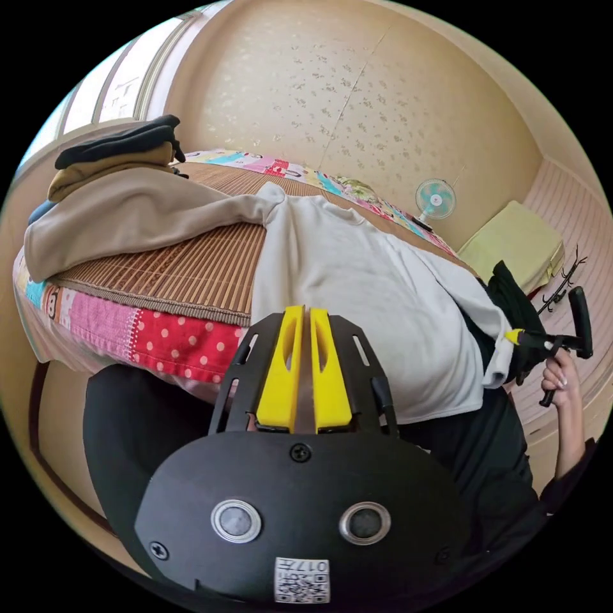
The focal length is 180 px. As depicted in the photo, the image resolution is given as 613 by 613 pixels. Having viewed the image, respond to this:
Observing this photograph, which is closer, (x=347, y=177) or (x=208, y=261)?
(x=208, y=261)

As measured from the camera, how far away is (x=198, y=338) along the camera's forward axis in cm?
18.8

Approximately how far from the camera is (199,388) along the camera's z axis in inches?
7.33

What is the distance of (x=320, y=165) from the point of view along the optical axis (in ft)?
5.186

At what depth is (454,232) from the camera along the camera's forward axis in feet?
6.559

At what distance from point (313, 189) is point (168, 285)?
969 millimetres

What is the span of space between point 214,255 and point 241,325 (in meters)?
0.151

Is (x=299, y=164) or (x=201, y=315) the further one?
(x=299, y=164)

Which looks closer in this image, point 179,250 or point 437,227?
point 179,250

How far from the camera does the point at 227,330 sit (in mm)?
202

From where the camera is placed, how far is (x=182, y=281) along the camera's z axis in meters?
0.216

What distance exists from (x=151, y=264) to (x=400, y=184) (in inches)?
95.58

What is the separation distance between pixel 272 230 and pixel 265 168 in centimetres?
109.2

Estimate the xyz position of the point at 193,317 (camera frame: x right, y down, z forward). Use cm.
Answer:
(-14.1, 0.6, 19.2)

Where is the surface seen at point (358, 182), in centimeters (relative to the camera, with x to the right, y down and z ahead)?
(48.3, -129.2, 148.1)

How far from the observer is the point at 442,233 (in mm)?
2046

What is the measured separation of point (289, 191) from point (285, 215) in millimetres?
475

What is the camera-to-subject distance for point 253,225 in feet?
1.261

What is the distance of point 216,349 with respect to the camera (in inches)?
7.52

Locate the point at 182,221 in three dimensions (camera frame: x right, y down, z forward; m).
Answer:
(-0.244, -0.174, 0.268)

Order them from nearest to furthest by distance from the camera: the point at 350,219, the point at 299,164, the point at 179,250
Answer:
the point at 179,250, the point at 350,219, the point at 299,164

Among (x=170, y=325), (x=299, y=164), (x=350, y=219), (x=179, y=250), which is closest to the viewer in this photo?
(x=170, y=325)

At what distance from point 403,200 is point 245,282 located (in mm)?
2400
